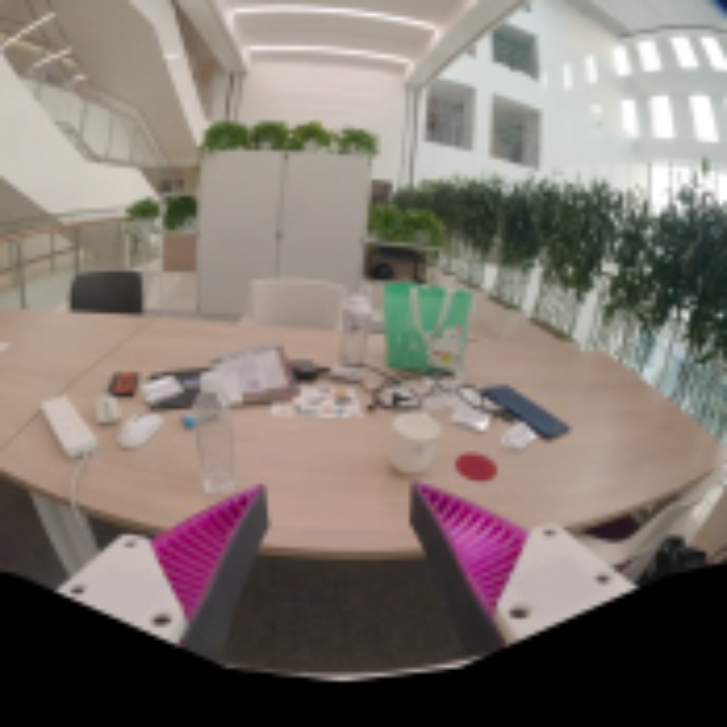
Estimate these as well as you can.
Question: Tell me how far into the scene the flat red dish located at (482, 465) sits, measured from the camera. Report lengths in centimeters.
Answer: 72.0 cm

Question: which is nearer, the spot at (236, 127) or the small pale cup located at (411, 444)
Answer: the small pale cup located at (411, 444)

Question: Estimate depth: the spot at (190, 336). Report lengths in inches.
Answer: 47.0 in

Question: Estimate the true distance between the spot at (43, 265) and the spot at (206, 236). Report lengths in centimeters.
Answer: 224.7 cm

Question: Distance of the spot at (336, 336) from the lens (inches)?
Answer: 54.5 in

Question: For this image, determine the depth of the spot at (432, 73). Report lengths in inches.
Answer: 233.2 in

